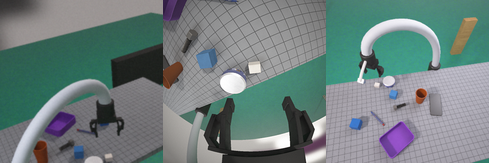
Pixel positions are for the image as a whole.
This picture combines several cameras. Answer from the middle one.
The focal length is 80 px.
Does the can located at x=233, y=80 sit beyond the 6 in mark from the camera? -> Yes.
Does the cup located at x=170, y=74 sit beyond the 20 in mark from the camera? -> No.
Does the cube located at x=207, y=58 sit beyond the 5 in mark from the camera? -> Yes.
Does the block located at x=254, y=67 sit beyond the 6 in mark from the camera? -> Yes.
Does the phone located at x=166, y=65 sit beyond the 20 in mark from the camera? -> No.
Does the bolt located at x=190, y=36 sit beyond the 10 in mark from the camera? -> No.
